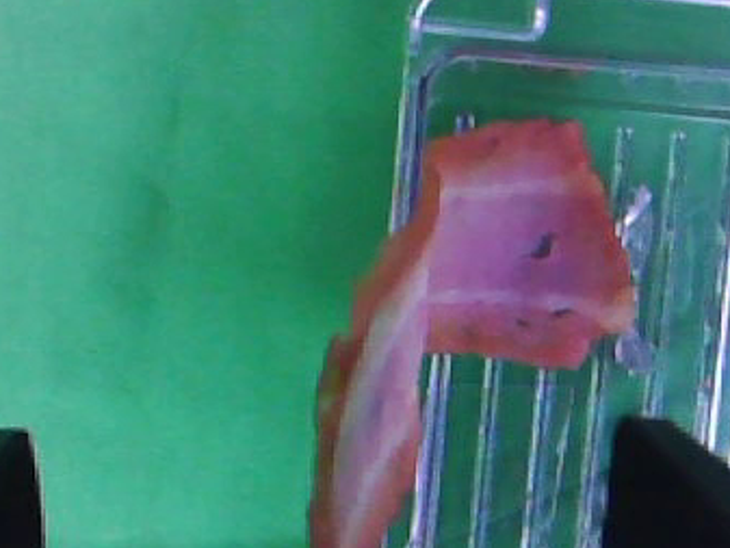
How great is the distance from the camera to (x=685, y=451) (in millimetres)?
110

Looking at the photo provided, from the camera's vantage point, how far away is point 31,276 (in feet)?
0.70

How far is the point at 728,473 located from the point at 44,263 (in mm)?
148

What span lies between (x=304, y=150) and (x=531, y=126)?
0.150 feet

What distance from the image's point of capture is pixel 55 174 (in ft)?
0.70

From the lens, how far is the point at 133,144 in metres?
0.21

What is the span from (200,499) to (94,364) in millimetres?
35

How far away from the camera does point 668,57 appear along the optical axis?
0.22 metres

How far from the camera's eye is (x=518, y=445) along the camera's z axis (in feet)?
0.74

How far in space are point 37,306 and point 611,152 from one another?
12.1 centimetres

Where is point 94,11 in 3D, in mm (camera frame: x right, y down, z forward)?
(-54, -52, 209)

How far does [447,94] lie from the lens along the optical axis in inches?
8.49

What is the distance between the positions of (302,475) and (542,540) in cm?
5.2

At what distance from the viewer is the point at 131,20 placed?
210 millimetres

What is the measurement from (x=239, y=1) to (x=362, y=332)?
4.15 inches

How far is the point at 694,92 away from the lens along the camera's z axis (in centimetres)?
21.9

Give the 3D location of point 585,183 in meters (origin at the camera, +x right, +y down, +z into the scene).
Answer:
(0.044, -0.018, 0.216)

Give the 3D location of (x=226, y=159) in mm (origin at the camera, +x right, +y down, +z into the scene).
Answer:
(-28, -23, 215)
